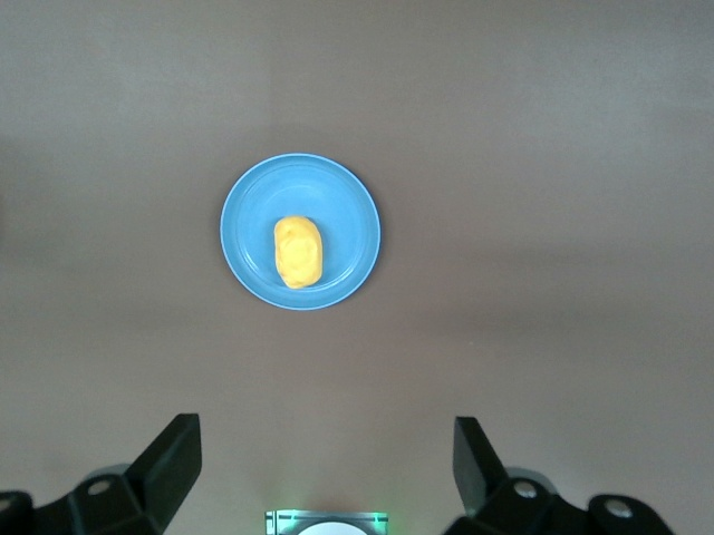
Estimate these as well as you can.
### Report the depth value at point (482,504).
109 mm.

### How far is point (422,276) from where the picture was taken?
About 577 mm from the camera.

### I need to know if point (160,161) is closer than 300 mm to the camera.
No.

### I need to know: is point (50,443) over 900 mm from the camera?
No.

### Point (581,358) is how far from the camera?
Depth: 609 mm.

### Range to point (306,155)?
Roughly 513 mm.

